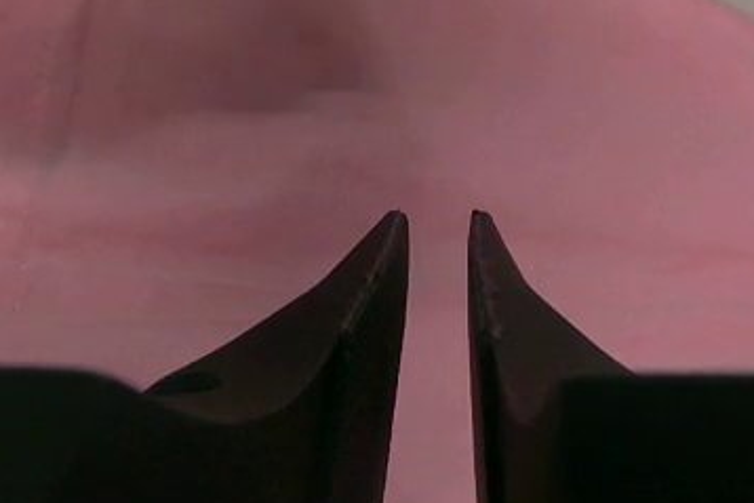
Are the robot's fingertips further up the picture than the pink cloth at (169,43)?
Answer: No.
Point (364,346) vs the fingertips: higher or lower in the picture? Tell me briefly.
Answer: In the picture, point (364,346) appears lower than the fingertips.
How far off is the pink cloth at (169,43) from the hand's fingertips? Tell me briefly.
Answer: Distance from the fingertips to the pink cloth: 0.059 m.
